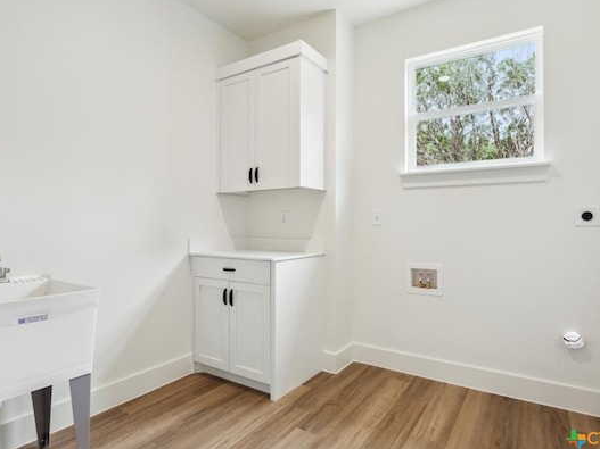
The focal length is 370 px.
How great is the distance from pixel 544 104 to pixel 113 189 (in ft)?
8.80

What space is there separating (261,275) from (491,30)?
7.26 feet

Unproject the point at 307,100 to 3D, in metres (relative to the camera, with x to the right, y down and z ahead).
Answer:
(0.06, -0.88, 2.61)

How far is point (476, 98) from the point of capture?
2563 mm

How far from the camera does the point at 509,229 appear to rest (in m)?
2.36

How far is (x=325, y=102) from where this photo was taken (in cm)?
279

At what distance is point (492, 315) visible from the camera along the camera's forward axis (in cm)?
241

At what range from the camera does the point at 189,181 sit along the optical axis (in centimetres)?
270

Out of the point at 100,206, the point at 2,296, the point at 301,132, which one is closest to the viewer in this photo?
the point at 2,296

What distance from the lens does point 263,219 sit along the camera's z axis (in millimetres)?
3146

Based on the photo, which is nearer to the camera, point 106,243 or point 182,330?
point 106,243

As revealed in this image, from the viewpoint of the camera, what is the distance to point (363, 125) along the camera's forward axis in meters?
2.93

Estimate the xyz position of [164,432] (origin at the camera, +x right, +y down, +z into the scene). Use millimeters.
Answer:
(-707, 1086, 1933)

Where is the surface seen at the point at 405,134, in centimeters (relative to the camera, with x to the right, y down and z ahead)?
(79, -68, 276)

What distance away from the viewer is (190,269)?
2.71 m

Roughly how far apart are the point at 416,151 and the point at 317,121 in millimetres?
788

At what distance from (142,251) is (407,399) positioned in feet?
6.29

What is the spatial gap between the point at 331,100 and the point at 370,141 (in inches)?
17.4

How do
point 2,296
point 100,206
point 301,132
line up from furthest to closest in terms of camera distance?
point 301,132
point 100,206
point 2,296

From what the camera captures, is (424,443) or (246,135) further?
(246,135)

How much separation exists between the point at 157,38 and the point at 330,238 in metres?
1.83

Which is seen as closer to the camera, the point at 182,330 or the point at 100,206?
the point at 100,206

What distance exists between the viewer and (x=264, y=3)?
2.65 meters
